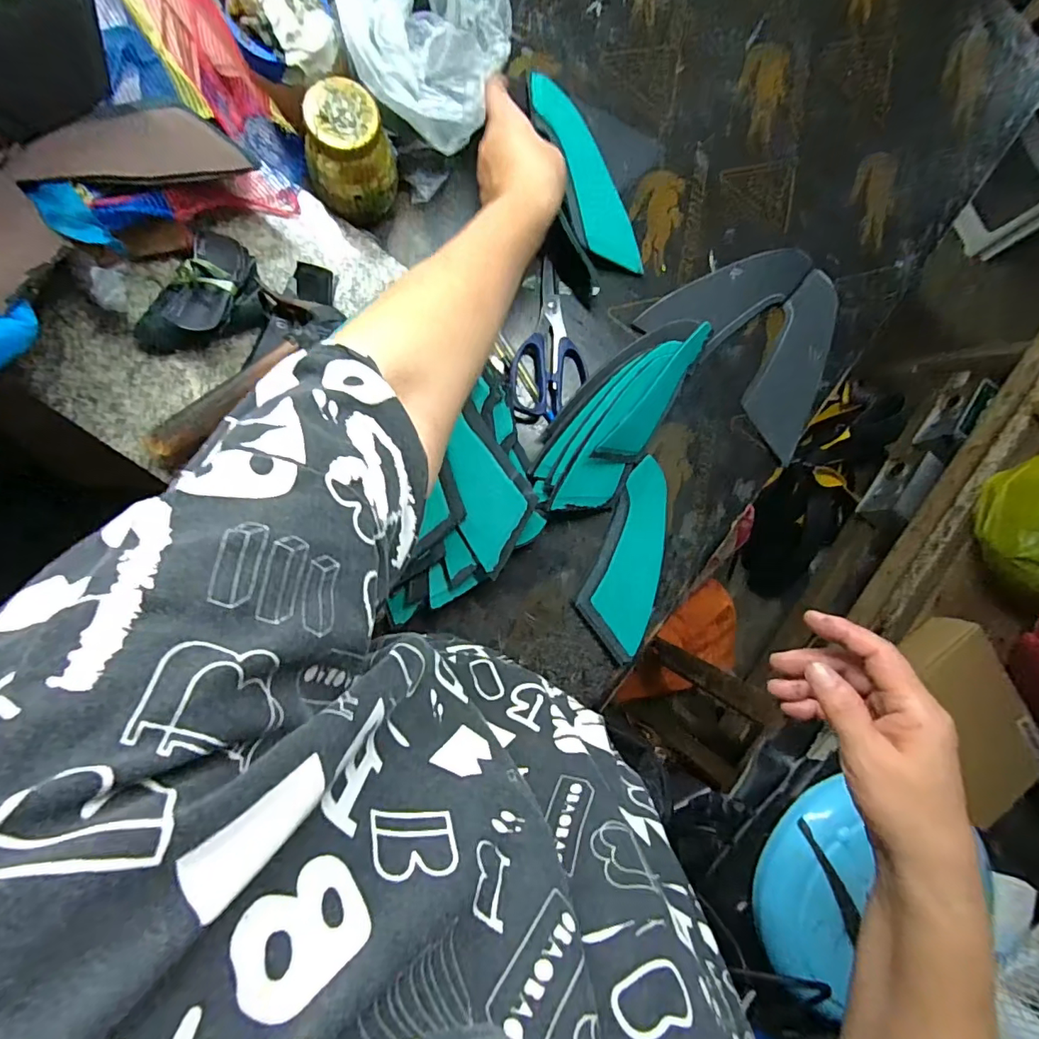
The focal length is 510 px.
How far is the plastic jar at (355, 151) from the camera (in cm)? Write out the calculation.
Opposite edges: (323, 79), (373, 225)
Actual size ≈ 12.7 cm
Size in pixels = sqrt((373 - 323)^2 + (225 - 79)^2) = 154 px
Distance from the camera = focal length * actual size / size in pixels = 510 * 12.7 / 154 = 42.1 cm
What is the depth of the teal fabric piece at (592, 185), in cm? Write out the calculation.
Opposite edges: (543, 74), (617, 269)
Actual size ≈ 19.9 cm
Size in pixels = sqrt((617 - 543)^2 + (269 - 74)^2) = 209 px
Distance from the camera = focal length * actual size / size in pixels = 510 * 19.9 / 209 = 48.6 cm
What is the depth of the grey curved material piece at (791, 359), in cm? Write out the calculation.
Opposite edges: (831, 280), (761, 438)
Actual size ≈ 18.0 cm
Size in pixels = sqrt((831 - 761)^2 + (438 - 280)^2) = 173 px
Distance from the camera = focal length * actual size / size in pixels = 510 * 18.0 / 173 = 53.1 cm
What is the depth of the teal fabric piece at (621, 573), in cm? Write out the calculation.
Opposite edges: (663, 471), (595, 634)
Actual size ≈ 17.1 cm
Size in pixels = sqrt((663 - 595)^2 + (634 - 471)^2) = 177 px
Distance from the camera = focal length * actual size / size in pixels = 510 * 17.1 / 177 = 49.3 cm
